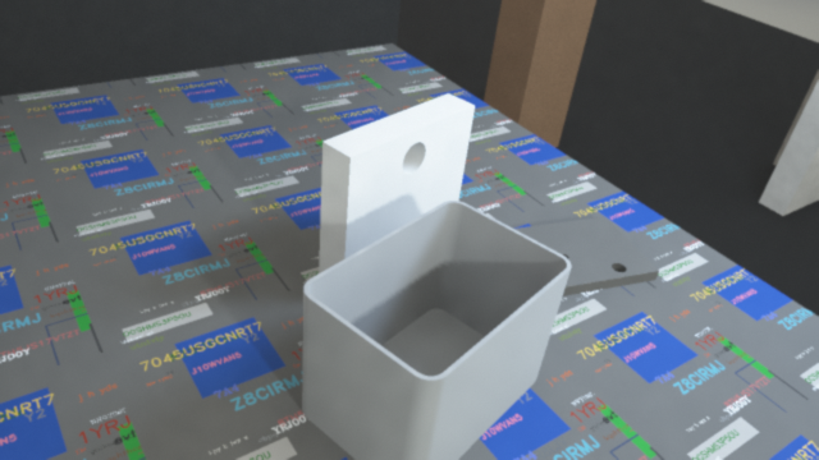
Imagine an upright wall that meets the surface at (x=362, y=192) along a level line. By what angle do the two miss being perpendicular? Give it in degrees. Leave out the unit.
90

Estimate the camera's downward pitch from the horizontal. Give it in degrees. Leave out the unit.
35

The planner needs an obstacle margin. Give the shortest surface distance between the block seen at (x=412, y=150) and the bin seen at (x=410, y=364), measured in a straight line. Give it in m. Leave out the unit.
0.076

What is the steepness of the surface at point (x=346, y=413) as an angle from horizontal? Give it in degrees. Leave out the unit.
90

